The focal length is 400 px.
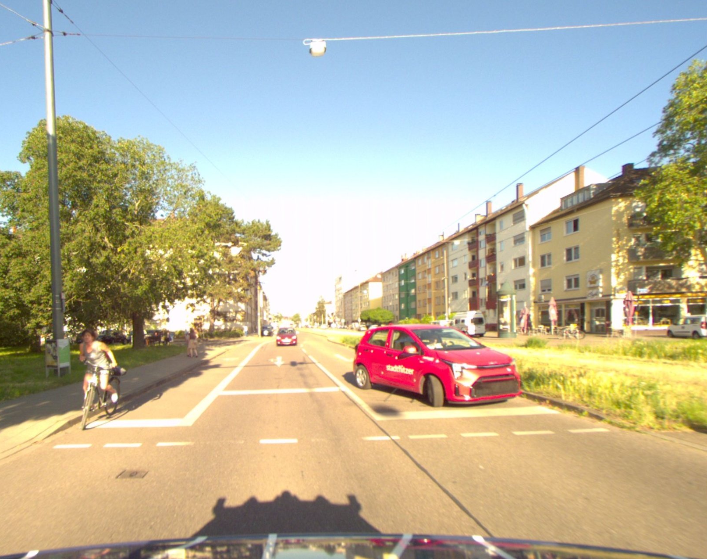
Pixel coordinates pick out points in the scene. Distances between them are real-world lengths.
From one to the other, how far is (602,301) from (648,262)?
4.59 meters

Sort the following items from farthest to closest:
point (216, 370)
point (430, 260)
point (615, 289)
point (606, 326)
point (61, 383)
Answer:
point (430, 260) > point (606, 326) > point (615, 289) > point (216, 370) > point (61, 383)

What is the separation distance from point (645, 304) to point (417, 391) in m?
40.7

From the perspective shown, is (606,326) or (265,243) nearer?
(606,326)

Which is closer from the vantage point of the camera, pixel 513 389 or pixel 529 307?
pixel 513 389

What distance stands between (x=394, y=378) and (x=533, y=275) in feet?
157

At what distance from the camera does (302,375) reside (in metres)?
12.8

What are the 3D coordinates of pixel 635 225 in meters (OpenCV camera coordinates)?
(23.73, -4.23, 41.74)

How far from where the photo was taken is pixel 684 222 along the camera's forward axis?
3553cm

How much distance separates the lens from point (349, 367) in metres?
14.8

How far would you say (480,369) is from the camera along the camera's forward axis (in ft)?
23.2

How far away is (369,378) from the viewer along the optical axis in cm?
918

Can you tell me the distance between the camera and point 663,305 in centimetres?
4537

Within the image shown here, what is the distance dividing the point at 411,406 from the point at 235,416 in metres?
3.40

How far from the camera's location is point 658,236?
42.5 meters

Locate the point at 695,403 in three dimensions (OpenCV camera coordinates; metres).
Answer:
(5.27, 2.04, 7.36)

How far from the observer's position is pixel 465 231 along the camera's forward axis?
6967 centimetres

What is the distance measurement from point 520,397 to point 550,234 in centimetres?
4773

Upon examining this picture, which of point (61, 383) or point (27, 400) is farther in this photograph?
point (61, 383)

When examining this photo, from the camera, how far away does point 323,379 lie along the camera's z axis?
38.5 feet

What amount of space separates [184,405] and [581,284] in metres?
45.1

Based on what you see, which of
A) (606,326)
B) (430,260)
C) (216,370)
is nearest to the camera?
(216,370)

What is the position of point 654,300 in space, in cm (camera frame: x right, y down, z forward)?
(2665, 244, 4311)
